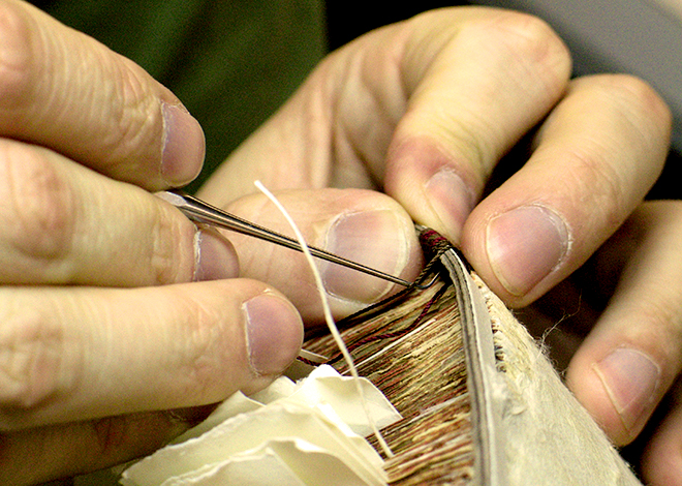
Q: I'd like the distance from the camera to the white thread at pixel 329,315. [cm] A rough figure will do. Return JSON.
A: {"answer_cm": 13}
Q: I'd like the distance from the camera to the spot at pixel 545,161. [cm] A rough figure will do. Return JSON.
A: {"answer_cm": 18}
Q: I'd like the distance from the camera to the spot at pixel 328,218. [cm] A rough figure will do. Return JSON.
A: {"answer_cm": 18}
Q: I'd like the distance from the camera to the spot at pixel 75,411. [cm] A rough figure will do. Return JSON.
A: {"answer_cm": 13}
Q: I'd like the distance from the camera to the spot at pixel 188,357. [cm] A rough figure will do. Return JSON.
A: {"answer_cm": 14}
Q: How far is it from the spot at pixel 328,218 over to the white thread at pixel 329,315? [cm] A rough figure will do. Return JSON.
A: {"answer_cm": 5}
